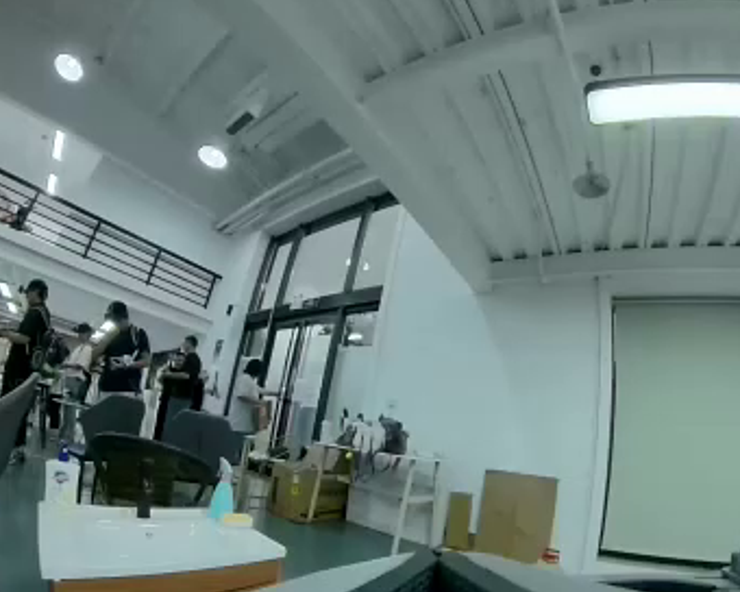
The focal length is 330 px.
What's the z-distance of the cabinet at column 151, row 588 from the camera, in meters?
0.48

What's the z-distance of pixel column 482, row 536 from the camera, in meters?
1.98

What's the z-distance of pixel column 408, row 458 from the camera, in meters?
2.01

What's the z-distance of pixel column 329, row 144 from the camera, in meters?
5.47

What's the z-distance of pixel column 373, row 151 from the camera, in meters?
1.90

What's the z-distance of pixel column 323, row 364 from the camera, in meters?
4.43

